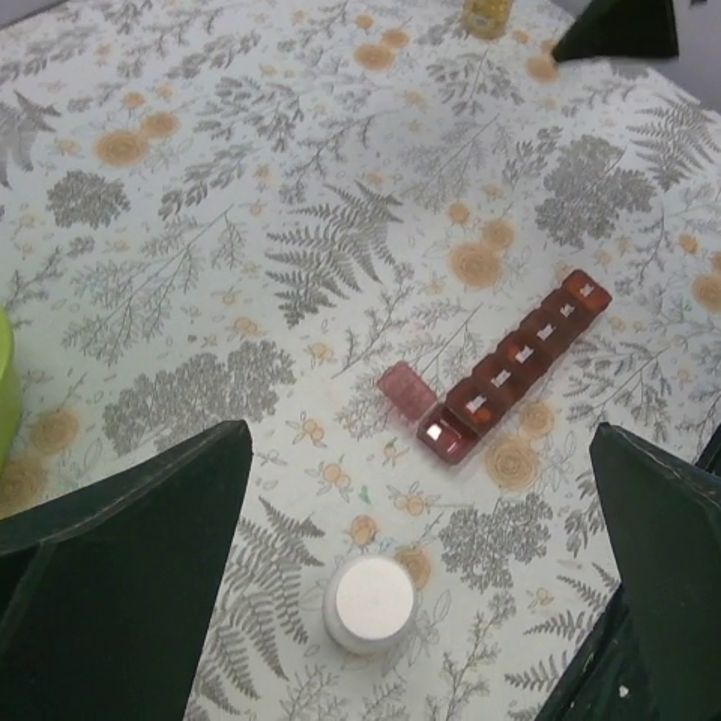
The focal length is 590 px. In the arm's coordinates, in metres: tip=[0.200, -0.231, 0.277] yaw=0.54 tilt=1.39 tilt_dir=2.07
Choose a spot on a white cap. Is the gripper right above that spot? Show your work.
White cap: pixel (370, 594)
Spot straight below the gripper: (361, 563)
Offset right in the picture: about 0.005 m
Offset up in the picture: about -0.013 m
Picture right, in the arm's axes = (cos(yaw), sin(yaw)) = (cos(0.54), sin(0.54)) = (0.858, 0.514)
Picture up, in the arm's axes = (-sin(yaw), cos(yaw)) = (-0.514, 0.858)
Move = offset right * picture right + offset up * picture up = 0.005 * (0.858, 0.514) + (-0.013) * (-0.514, 0.858) = (0.011, -0.009) m
Goal = tip + move = (0.200, -0.231) + (0.011, -0.009) = (0.211, -0.240) m
Length of the move = sqrt(0.011^2 + (-0.009)^2) = 0.014 m
Lined up (within 0.02 m)? 0.014 < 0.02, so yes
